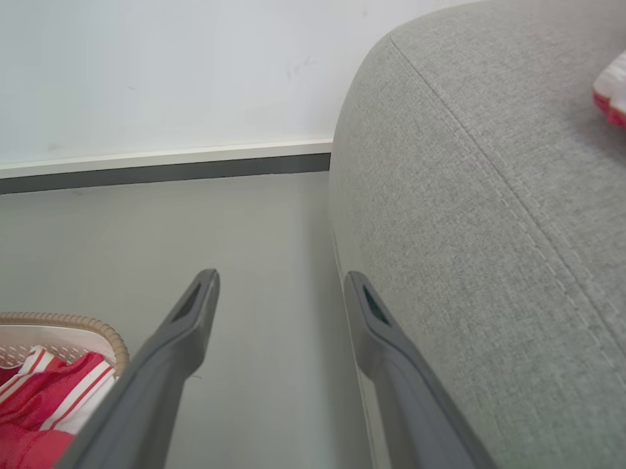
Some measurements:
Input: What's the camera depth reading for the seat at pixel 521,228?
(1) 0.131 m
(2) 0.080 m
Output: (1)
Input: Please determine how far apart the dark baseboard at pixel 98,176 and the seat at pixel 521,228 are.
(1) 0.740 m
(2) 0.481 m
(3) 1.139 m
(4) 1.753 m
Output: (1)
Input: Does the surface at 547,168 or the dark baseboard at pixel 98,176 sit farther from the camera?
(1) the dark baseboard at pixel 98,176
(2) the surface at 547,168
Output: (1)
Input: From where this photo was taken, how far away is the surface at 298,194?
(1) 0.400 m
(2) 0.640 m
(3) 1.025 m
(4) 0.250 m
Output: (2)
